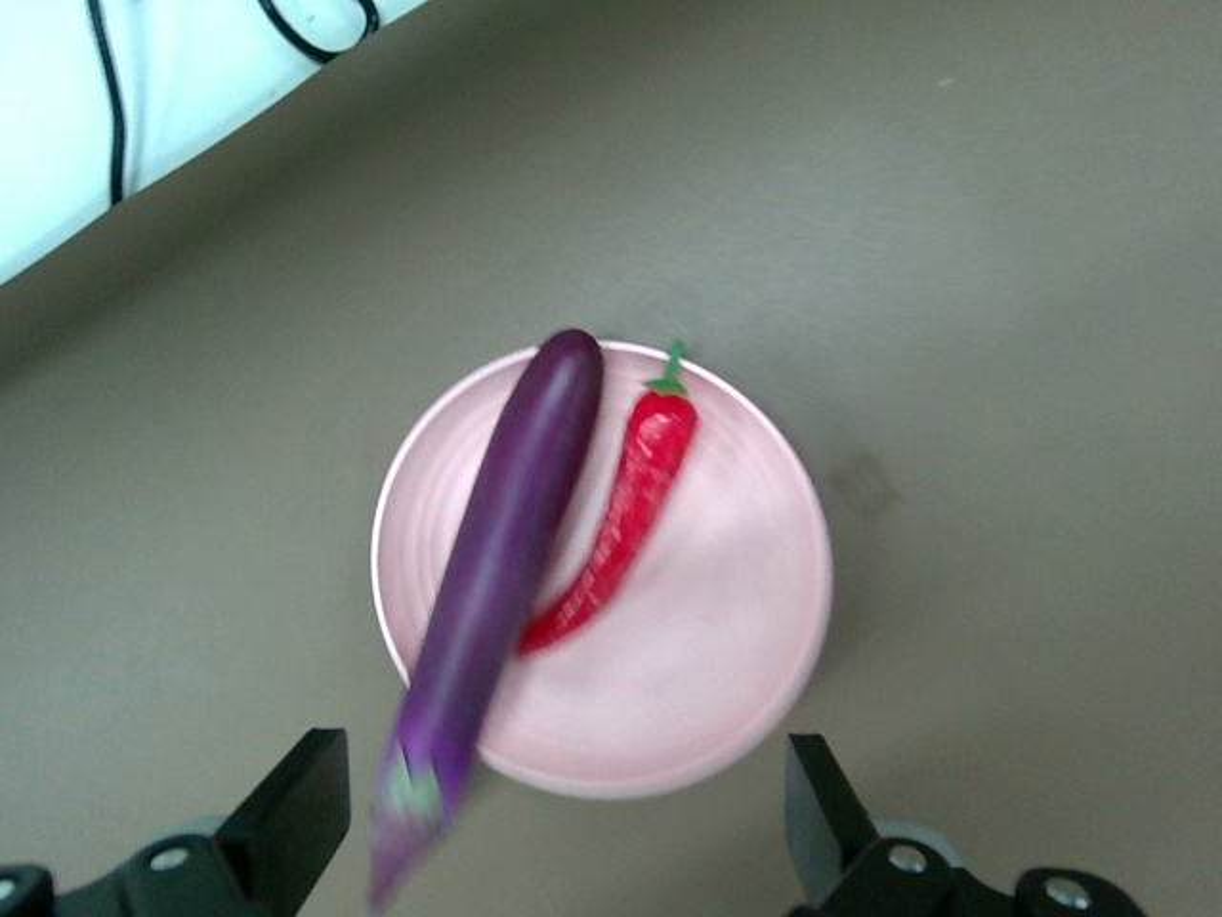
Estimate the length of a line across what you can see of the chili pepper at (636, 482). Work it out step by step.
Real span: about 12.4 cm
Opposite edges: (561, 638), (683, 387)
Span in pixels = sqrt((683 - 561)^2 + (638 - 387)^2) = 279 px
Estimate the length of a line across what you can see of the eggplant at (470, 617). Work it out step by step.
Real span: about 3.8 cm
Opposite edges: (434, 605), (519, 635)
Span in pixels = sqrt((519 - 434)^2 + (635 - 605)^2) = 90 px
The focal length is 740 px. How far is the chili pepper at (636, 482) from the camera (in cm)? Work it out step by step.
Depth = focal length * real span / span in pixels = 740 * 12.4 / 279 = 32.9 cm
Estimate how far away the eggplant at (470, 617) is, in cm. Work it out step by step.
Depth = focal length * real span / span in pixels = 740 * 3.8 / 90 = 31.2 cm
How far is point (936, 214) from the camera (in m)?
0.31
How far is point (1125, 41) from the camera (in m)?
0.29
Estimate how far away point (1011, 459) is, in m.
0.32
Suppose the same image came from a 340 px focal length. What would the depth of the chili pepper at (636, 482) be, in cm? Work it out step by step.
Depth = focal length * real span / span in pixels = 340 * 12.4 / 279 = 15.1 cm
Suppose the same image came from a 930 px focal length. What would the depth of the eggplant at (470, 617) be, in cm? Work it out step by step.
Depth = focal length * real span / span in pixels = 930 * 3.8 / 90 = 39.3 cm
